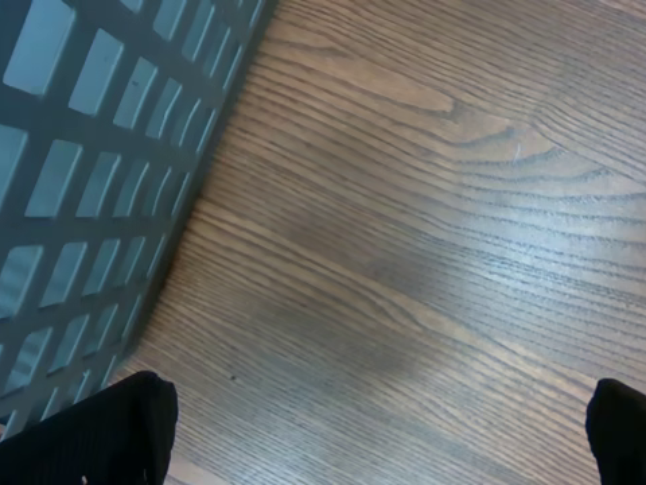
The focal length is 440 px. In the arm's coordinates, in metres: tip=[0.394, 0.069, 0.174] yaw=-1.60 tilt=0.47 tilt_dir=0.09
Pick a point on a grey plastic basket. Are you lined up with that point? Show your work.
Grey plastic basket: at (93, 82)
Where the gripper would land: (391, 299)
Gap right in the image: about -0.094 m
Gap up in the image: about 0.084 m
Image right, in the arm's axes = (cos(yaw), sin(yaw)) = (cos(-1.60), sin(-1.60)) = (-0.029, -1.000)
Image up, in the arm's axes = (-sin(yaw), cos(yaw)) = (1.000, -0.029)
Move = gap right * image right + gap up * image up = -0.094 * (-0.029, -1.000) + 0.084 * (1.000, -0.029) = (0.087, 0.092) m
New position = tip + move = (0.394, 0.069) + (0.087, 0.092) = (0.481, 0.161) m
Length of the move = sqrt(0.087^2 + 0.092^2) = 0.127 m
Lined up (within 0.02 m)? 0.127 >= 0.02, so no
